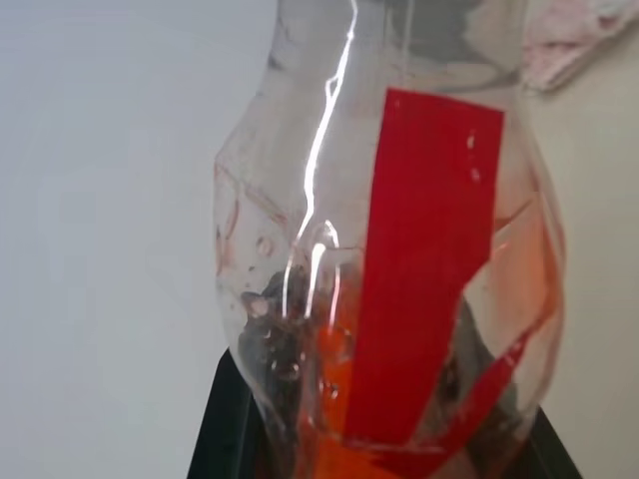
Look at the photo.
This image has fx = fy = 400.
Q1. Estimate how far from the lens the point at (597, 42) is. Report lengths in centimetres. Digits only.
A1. 32.8

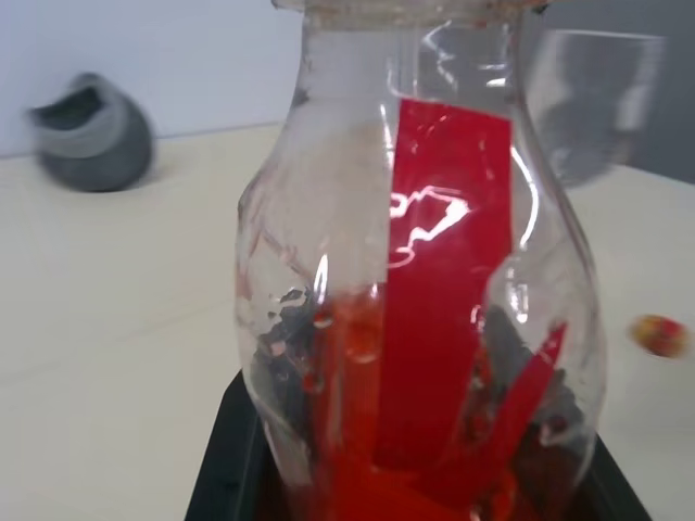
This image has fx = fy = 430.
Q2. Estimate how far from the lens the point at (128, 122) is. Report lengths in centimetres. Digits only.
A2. 42.4

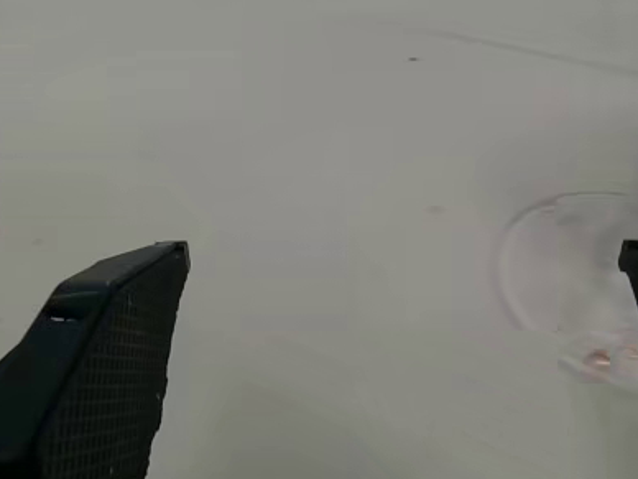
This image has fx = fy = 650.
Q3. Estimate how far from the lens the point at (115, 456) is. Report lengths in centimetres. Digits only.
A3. 7.4

